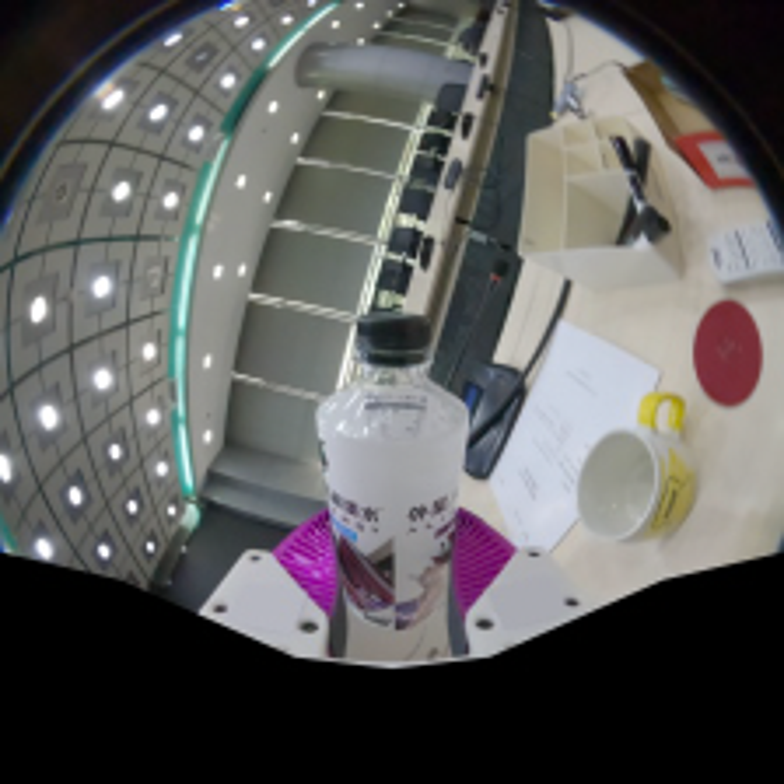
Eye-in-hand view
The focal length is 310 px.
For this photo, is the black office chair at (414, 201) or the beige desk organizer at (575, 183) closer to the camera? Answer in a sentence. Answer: The nearer one is the beige desk organizer.
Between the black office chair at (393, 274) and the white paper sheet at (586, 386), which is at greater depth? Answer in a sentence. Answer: The black office chair lies farther out.
